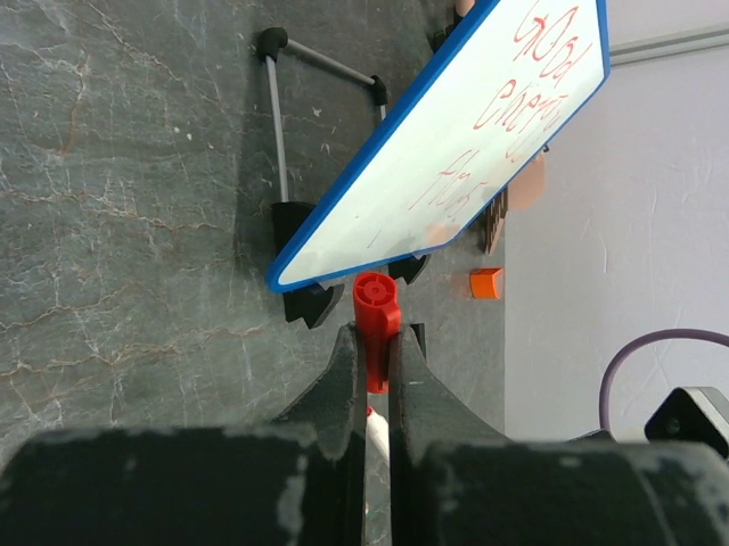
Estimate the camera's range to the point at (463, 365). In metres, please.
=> about 0.612 m
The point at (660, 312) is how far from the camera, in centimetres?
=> about 77.1 cm
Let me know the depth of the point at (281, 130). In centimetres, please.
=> about 29.8 cm
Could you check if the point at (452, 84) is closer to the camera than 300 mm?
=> yes
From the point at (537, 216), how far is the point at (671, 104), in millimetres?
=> about 286 mm
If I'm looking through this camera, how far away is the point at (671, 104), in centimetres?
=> about 80.5 cm
